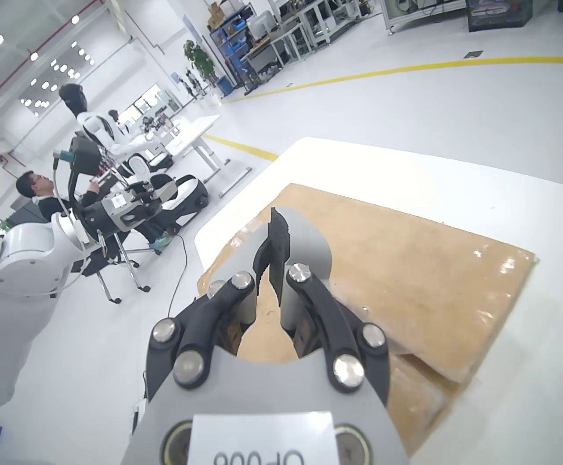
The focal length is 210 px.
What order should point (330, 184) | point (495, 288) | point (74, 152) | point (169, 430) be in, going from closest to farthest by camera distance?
point (169, 430) < point (495, 288) < point (74, 152) < point (330, 184)

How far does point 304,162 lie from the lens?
0.709 meters

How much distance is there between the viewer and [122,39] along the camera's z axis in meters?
5.353

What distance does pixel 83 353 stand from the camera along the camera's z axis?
179.8cm

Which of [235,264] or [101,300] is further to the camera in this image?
[101,300]

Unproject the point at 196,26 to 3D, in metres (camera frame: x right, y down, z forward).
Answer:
(-1.782, -4.749, 4.688)

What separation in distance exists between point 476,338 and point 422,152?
144.9 cm

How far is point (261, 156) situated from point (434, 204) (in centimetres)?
222.9

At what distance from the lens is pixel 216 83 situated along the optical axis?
18.599 ft

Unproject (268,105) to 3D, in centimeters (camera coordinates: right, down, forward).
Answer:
(-6.2, -205.4, 352.2)

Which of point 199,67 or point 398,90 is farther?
point 199,67

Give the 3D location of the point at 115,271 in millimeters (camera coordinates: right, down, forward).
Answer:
(-1894, 537, 2527)

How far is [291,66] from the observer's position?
14.504 ft

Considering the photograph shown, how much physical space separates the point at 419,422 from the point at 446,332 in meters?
0.060

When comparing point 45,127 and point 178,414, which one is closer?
point 178,414

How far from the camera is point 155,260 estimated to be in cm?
219.1

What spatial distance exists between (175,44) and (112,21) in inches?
70.06

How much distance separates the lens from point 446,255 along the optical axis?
172 mm

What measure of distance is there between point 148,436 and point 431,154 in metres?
1.561

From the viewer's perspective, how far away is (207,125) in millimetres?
1907

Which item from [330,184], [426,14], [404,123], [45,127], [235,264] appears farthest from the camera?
[45,127]

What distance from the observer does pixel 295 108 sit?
2793mm

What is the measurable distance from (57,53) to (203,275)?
8160mm
